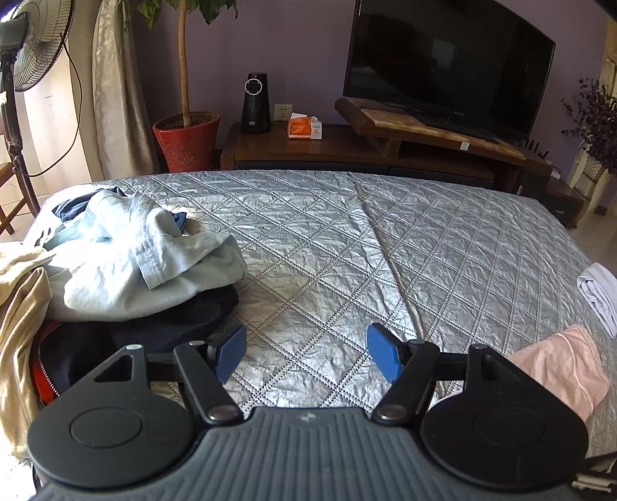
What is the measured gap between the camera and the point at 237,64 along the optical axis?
1.07m

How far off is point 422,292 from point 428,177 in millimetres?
867

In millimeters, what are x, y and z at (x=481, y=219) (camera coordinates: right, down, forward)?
(362, -86, 513)

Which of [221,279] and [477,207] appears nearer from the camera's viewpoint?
[221,279]

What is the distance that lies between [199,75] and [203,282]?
1.26 meters

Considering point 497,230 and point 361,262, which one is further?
point 497,230

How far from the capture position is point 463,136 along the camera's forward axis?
39.81 inches

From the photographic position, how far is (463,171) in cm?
105.6

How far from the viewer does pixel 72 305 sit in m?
0.21

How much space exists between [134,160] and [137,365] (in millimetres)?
1157

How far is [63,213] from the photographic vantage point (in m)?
0.31

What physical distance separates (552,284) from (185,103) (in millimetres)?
1179

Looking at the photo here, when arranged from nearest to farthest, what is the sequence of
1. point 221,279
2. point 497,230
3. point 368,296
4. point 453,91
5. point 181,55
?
point 221,279 < point 368,296 < point 497,230 < point 181,55 < point 453,91

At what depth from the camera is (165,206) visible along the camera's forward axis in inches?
17.19

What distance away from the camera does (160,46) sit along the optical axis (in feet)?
2.98

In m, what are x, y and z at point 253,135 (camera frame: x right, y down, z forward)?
(-0.217, -0.511, 1.075)

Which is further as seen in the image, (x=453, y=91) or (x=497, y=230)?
(x=453, y=91)

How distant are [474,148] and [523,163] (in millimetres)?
366

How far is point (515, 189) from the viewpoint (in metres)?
1.17

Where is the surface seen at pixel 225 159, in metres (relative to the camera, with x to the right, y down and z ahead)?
(-0.290, -0.364, 0.952)

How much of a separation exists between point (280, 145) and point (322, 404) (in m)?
0.97

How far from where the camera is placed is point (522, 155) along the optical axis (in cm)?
106.3

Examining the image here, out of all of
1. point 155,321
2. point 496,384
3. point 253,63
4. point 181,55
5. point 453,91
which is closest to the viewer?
point 496,384
